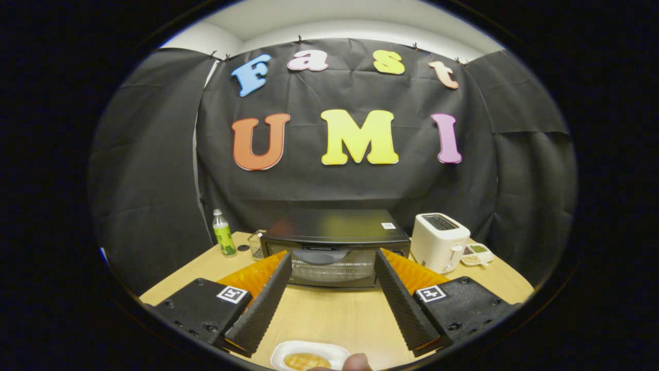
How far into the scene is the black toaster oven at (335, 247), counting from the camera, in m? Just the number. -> 0.326
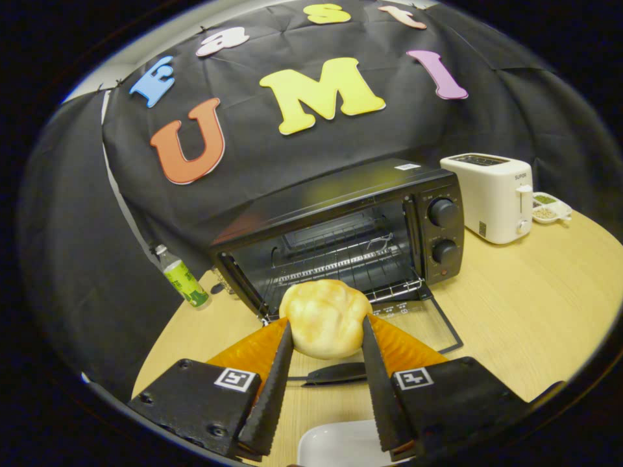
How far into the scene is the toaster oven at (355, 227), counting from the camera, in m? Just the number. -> 0.461
